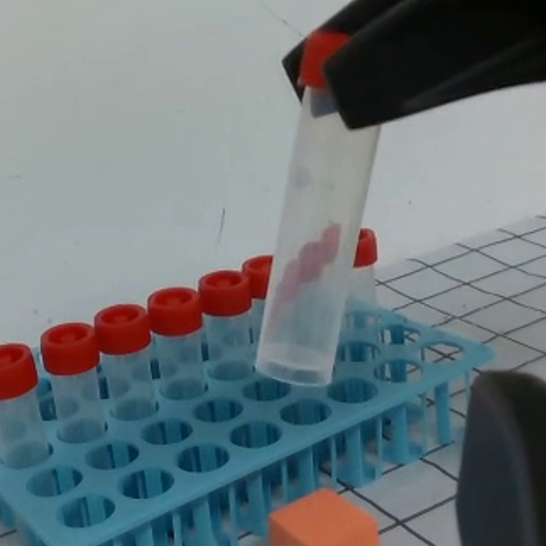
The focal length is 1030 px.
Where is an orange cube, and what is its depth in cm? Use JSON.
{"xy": [323, 536], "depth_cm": 46.0}
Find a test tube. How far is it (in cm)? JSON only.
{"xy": [7, 379], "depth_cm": 50.3}
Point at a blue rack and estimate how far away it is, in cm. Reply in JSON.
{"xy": [191, 475], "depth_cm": 49.3}
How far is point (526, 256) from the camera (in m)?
0.88
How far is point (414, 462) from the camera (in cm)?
57.9
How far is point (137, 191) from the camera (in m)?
0.75
